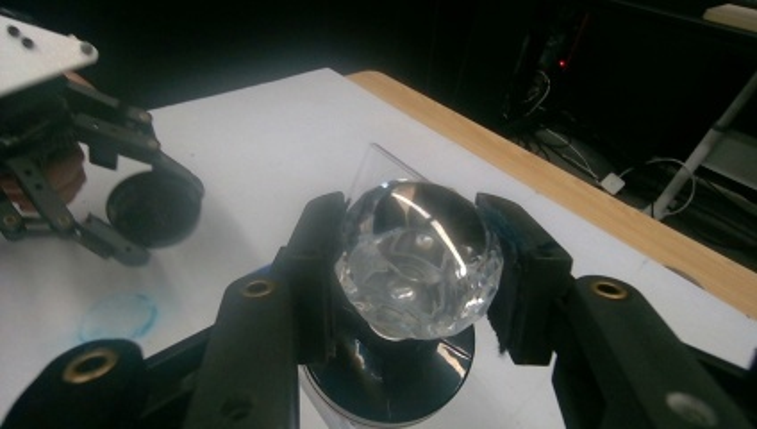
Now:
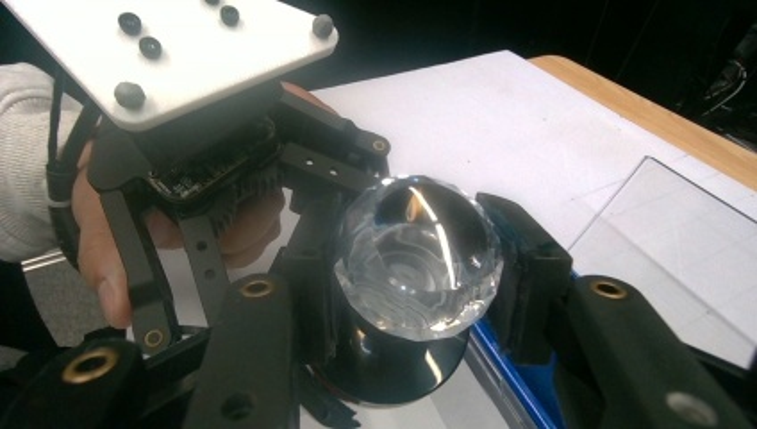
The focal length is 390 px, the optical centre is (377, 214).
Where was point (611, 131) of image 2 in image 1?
[402, 130]
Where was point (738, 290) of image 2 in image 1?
hidden
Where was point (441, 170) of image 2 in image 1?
[256, 174]
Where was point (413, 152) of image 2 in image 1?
[232, 162]
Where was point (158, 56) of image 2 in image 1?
out of view
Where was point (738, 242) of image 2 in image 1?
hidden
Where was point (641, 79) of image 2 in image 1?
[473, 87]
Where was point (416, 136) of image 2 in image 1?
[237, 148]
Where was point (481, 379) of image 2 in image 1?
hidden
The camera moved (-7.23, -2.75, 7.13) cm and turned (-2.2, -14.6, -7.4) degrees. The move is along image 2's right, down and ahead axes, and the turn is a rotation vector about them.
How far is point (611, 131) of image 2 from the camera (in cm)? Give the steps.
Match in image 1: (402, 130)
Lens distortion: small
Without the rotation = (402, 130) rotated by (2.2, 14.6, 7.4) degrees = (519, 120)
Disparity in x = 519 - 611 = -92 px
Pixels from centre = 519 - 377 = 142 px
Depth = (focal length * move right - pixels from centre * move ahead) / disparity = (390 * (-7.23) - 142 * 7.13) / (-92) = (-2819.7 - 1012.46) / (-92) = -3832.16 / (-92) = 41.7 cm
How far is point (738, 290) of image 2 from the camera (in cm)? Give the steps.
Match in image 1: hidden, so can't triangulate
Estimated depth ≈ 26.4 cm
